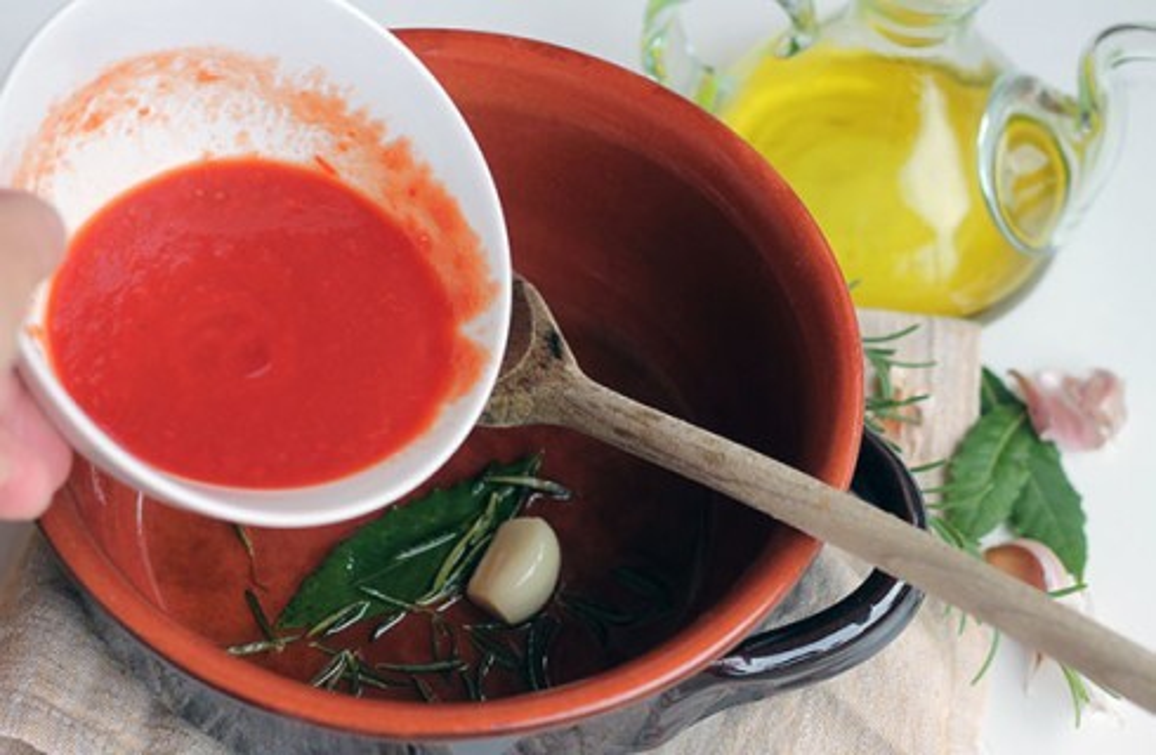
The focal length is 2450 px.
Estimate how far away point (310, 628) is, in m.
0.587
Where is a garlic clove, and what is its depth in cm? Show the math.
Position in the image: (1074, 406)
Endpoints: (1020, 392), (1124, 418)
Size in pixels = √((1124 - 1020)² + (418 - 392)²) = 107 px
Physical size ≈ 3.0 cm
Distance = focal length × physical size / size in pixels = 2450 × 3.0 / 107 = 68.7 cm
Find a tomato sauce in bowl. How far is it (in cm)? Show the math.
Position in the image: (251, 324)
Endpoints: (53, 296), (458, 362)
Size in pixels = √((458 - 53)² + (362 - 296)²) = 410 px
Physical size ≈ 9.3 cm
Distance = focal length × physical size / size in pixels = 2450 × 9.3 / 410 = 55.6 cm
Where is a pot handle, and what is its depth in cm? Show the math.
Position in the image: (810, 633)
Endpoints: (642, 746), (923, 508)
Size in pixels = √((923 - 642)² + (746 - 508)²) = 368 px
Physical size ≈ 8.2 cm
Distance = focal length × physical size / size in pixels = 2450 × 8.2 / 368 = 54.6 cm
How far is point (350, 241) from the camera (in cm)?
57.6
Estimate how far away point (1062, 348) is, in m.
0.713
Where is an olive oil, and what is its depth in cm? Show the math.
Position in the image: (897, 173)
Endpoints: (756, 60), (1029, 277)
Size in pixels = √((1029 - 756)² + (277 - 60)²) = 349 px
Physical size ≈ 10.0 cm
Distance = focal length × physical size / size in pixels = 2450 × 10.0 / 349 = 70.2 cm
